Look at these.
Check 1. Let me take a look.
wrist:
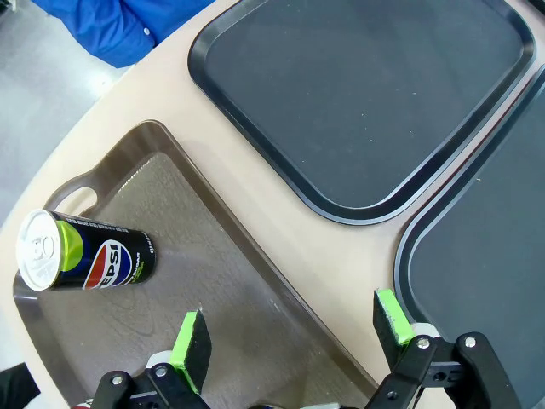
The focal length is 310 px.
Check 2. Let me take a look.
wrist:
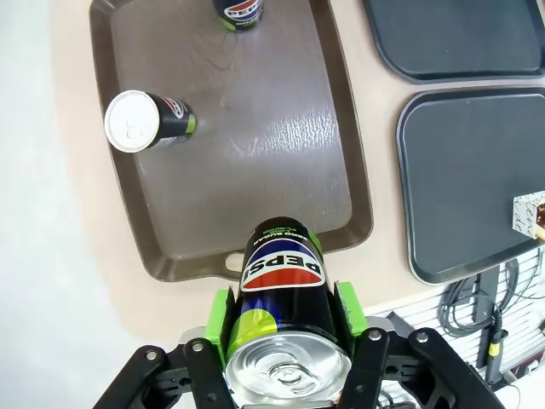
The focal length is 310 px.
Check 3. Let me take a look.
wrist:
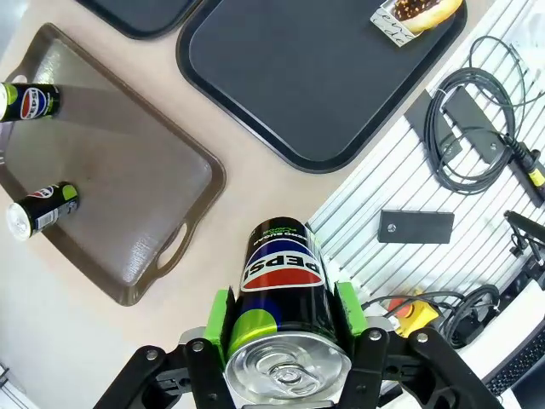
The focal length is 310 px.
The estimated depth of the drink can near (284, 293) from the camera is 11.8cm.
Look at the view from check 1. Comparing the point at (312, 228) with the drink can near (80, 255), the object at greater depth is the point at (312, 228).
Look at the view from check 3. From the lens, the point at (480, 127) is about 46.9cm away.
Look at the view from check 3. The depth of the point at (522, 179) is 49.7cm.
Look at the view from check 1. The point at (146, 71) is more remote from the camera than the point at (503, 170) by 7.4cm.
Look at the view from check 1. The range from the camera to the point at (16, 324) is 28.8cm.
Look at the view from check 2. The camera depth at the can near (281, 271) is 13.5cm.
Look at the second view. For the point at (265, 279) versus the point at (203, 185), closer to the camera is the point at (265, 279).
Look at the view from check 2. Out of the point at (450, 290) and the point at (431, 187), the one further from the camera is the point at (450, 290).
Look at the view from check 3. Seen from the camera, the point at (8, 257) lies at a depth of 46.4cm.
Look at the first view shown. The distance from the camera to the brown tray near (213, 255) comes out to 25.2cm.
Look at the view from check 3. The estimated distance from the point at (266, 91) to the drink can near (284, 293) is 29.1cm.
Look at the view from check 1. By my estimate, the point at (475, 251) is 21.6cm from the camera.
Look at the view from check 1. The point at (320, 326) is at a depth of 22.3cm.
